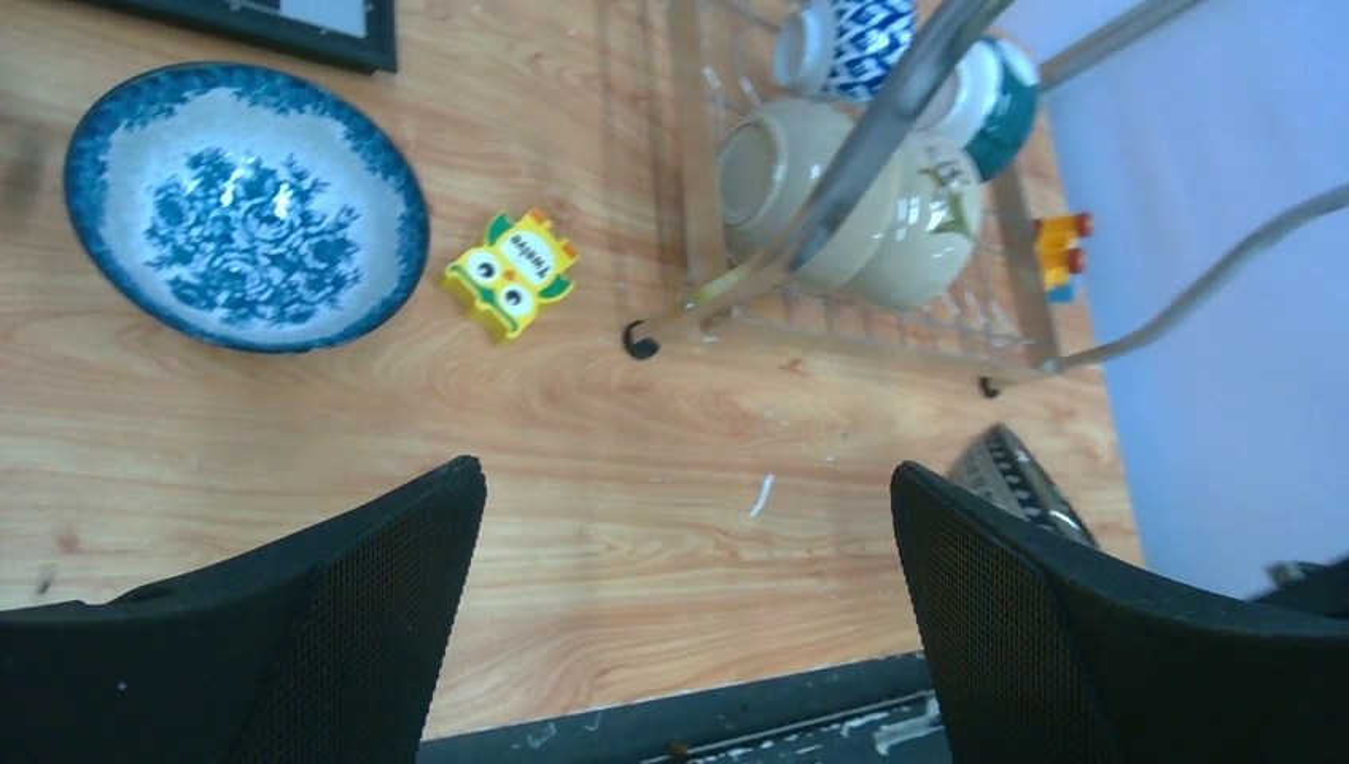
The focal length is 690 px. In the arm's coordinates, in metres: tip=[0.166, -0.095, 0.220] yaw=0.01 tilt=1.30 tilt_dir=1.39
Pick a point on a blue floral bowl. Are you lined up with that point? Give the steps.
Blue floral bowl: at (245, 202)
Going straight down, the gripper lands at: (412, 559)
Gap right in the picture ≈ -0.099 m
Gap up in the picture ≈ 0.140 m
Picture right, in the arm's axes = (cos(yaw), sin(yaw)) = (cos(0.01), sin(0.01)) = (1.000, 0.010)
Picture up, in the arm's axes = (-sin(yaw), cos(yaw)) = (-0.010, 1.000)
Move = gap right × picture right + gap up × picture up = -0.099 × (1.000, 0.010) + 0.140 × (-0.010, 1.000) = (-0.100, 0.139) m
Goal = tip + move = (0.166, -0.095) + (-0.100, 0.139) = (0.066, 0.044) m
Distance to move = √((-0.100)² + 0.139²) = 0.171 m
Lined up (within 0.02 m)? 0.171 ≥ 0.02, so no
